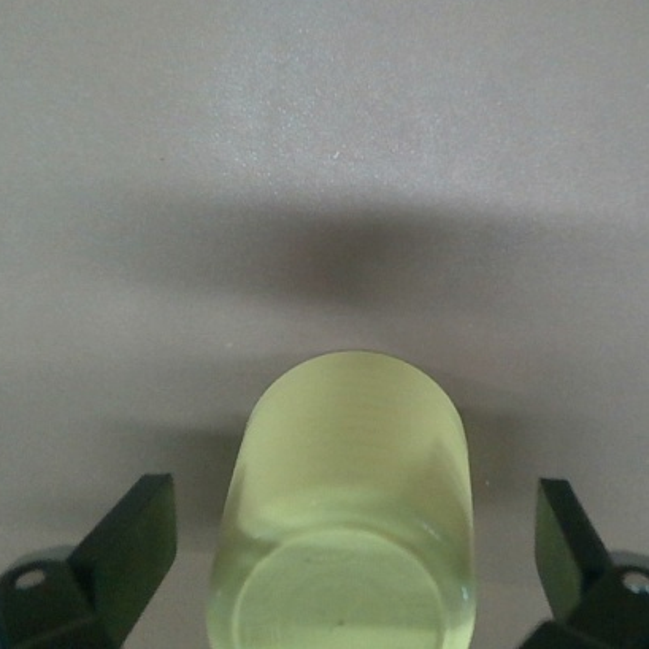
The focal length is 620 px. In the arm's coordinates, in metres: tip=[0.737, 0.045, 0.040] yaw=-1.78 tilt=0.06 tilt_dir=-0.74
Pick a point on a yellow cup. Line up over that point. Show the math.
Yellow cup: at (346, 541)
Where the gripper would land: (361, 494)
Gap right in the picture ≈ -0.002 m
Gap up in the picture ≈ 0.010 m, after correcting for the viewing angle (in raw pixels, the point is below the landing spot)
Picture right, in the arm's axes = (cos(yaw), sin(yaw)) = (cos(-1.78), sin(-1.78)) = (-0.208, -0.978)
Picture up, in the arm's axes = (-sin(yaw), cos(yaw)) = (0.978, -0.208)
Move = gap right · picture right + gap up · picture up = -0.002 · (-0.208, -0.978) + 0.010 · (0.978, -0.208) = (0.010, 0.000) m
Target = tip + move = (0.737, 0.045) + (0.010, 0.000) = (0.747, 0.045) m
Distance to move = √(0.010² + 0.000²) = 0.010 m
Lined up already (within 0.02 m)? 0.010 < 0.02, so yes
